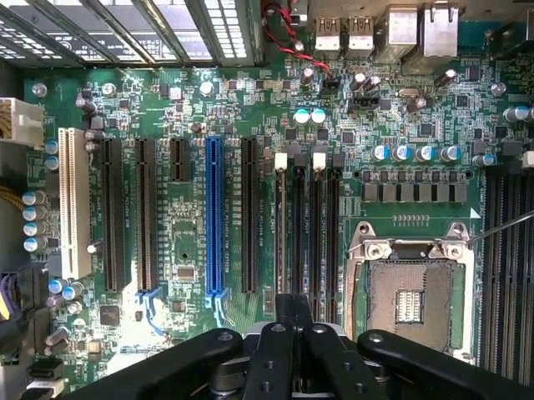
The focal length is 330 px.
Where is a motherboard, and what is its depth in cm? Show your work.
Position in the image: (239, 187)
Endpoints: (46, 221), (485, 192)
Span in pixels = sqrt((485 - 46)^2 + (221 - 192)^2) = 440 px
True span ≈ 26.4 cm
Distance from the camera = focal length * true span / span in pixels = 330 * 26.4 / 440 = 19.8 cm
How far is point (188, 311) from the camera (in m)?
0.200
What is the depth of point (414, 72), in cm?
18.7
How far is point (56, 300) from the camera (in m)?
0.190
